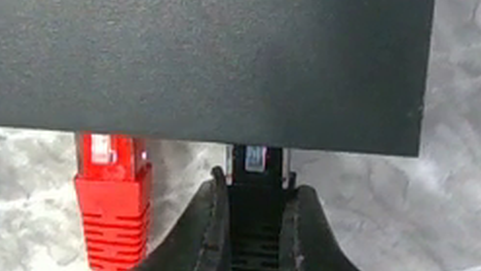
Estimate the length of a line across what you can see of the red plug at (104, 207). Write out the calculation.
Real span ~ 1.3 cm
Opposite edges: (80, 207), (148, 207)
Apparent span = 148 - 80 = 68 px
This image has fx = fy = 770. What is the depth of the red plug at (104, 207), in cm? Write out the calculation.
Depth = focal length * real span / apparent span = 770 * 1.3 / 68 = 14.7 cm
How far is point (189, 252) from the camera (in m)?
0.105
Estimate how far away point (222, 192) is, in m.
0.135
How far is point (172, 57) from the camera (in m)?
0.124
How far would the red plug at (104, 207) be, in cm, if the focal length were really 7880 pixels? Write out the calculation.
Depth = focal length * real span / apparent span = 7880 * 1.3 / 68 = 150.6 cm
